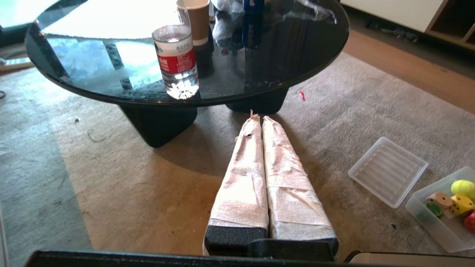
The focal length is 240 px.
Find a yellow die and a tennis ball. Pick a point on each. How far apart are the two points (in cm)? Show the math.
Yellow die: at (462, 206), depth ≈ 73.5 cm
Tennis ball: at (462, 187), depth ≈ 77.6 cm
Difference in the image plane ≈ 6.2 cm
Depth difference = 77.6 − 73.5 = 4.1 cm
Straight-line distance = √(difference in the image plane² + depth difference²) = √(6.2² + 4.1²) = 7.4 cm
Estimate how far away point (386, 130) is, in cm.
101.0
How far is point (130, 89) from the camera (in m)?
0.482
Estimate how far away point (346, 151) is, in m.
0.937
